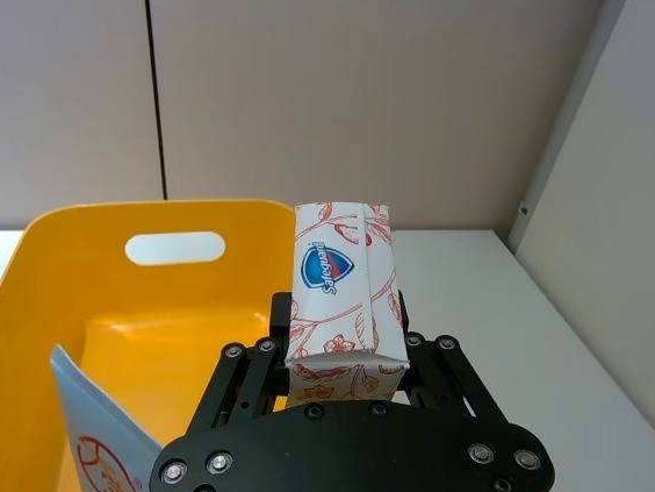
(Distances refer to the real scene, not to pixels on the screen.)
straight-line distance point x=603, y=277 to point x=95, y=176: 0.488 metres
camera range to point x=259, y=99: 0.408 metres
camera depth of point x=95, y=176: 0.442 metres
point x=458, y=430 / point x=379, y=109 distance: 0.365 metres
